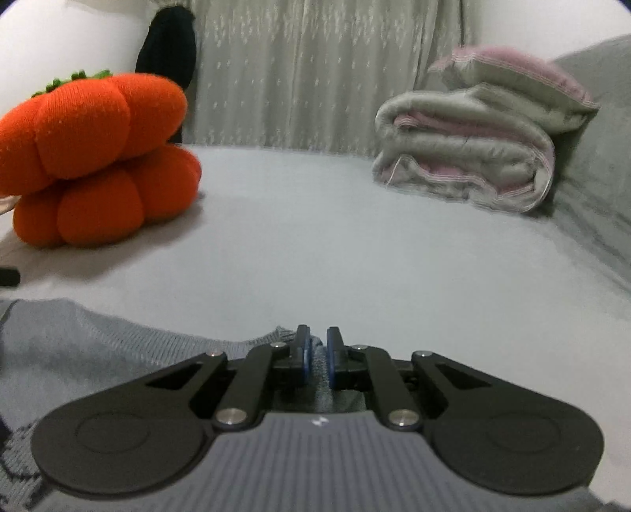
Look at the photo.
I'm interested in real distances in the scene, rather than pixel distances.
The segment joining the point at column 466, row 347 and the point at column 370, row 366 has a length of seventeen centimetres.
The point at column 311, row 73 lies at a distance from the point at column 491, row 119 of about one hundred sixty centimetres.
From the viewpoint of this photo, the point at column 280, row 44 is one hundred sixty-six centimetres away.
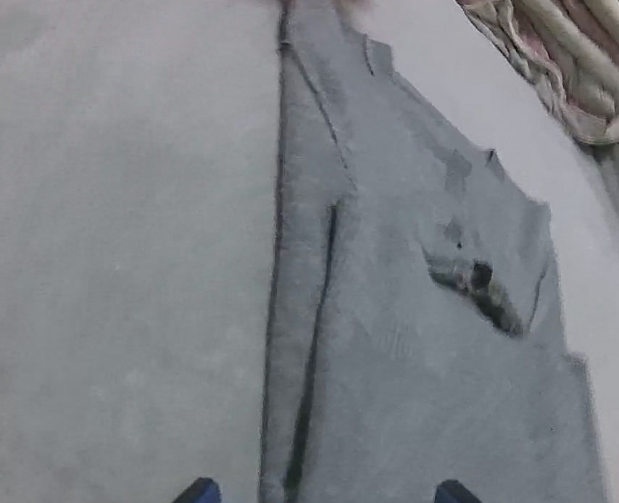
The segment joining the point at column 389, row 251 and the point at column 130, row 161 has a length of fourteen centimetres.
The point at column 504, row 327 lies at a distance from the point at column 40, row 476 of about thirty centimetres.
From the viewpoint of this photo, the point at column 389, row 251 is twenty-seven centimetres away.
